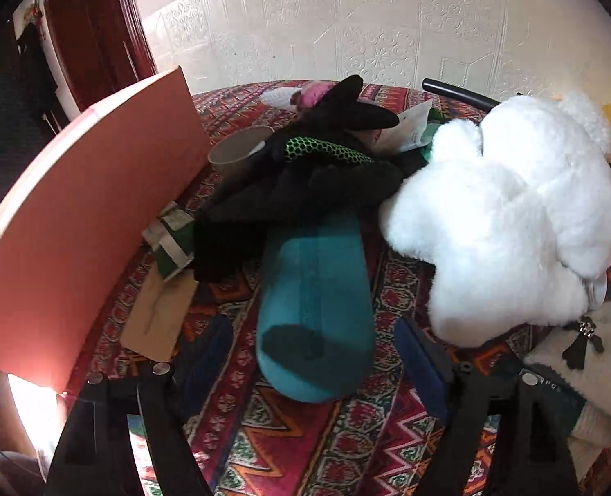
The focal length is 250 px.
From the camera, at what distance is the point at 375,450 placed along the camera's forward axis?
104 millimetres

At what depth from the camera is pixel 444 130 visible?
15.6 cm

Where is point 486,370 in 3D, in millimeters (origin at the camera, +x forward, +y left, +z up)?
(119, -118, -81)

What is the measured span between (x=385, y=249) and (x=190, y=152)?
23.9 centimetres

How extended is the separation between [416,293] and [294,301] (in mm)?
88

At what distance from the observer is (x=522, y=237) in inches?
4.16

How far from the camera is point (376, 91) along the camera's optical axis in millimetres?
383

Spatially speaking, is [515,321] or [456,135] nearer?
[515,321]

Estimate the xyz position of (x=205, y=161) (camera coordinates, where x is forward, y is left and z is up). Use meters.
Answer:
(0.288, 0.127, 0.109)

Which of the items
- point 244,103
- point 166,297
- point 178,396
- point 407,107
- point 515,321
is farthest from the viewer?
point 244,103

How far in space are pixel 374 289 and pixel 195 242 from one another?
12.7cm

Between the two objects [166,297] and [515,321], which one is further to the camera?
[166,297]

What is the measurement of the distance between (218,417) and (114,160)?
0.23m

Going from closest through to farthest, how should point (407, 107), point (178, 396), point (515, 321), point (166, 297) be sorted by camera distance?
1. point (178, 396)
2. point (515, 321)
3. point (166, 297)
4. point (407, 107)

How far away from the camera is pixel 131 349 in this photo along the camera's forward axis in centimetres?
15.5

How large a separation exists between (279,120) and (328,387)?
13.36 inches

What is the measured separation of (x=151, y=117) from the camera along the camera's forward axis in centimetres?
19.1

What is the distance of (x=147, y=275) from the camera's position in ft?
0.64

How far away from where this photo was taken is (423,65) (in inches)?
15.63

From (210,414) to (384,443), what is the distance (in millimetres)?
107

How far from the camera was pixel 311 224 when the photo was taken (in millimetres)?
164

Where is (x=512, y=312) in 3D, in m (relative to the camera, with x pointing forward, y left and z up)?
(0.108, -0.123, -0.039)

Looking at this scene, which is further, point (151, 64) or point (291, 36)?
point (151, 64)
